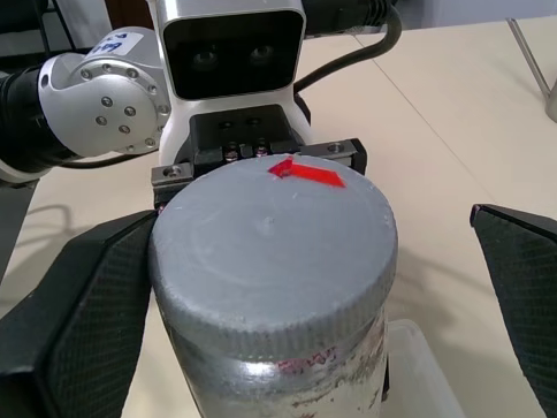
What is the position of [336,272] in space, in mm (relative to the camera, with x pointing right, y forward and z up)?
(10, 82, -11)

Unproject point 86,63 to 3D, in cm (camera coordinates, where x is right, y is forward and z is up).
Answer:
(-9.7, 22.6, 7.3)

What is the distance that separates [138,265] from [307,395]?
3.9 centimetres

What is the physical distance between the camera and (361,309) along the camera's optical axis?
80 millimetres

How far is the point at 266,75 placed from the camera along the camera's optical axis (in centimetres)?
16.5

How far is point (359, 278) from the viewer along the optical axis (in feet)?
0.266

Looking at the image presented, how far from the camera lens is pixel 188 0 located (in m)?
0.128

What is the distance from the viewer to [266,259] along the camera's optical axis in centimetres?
8.5

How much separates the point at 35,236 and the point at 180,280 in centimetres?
35.6

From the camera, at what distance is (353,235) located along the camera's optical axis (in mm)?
89

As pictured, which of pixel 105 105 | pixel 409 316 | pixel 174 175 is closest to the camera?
pixel 174 175

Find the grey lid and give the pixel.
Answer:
(275, 236)

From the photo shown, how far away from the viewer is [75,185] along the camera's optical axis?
0.434m

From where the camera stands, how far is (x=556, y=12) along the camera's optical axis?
2.677ft

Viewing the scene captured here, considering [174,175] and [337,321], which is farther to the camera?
[174,175]

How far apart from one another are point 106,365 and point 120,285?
1.2 centimetres

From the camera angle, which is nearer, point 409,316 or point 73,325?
point 73,325

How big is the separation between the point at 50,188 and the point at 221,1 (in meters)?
0.366
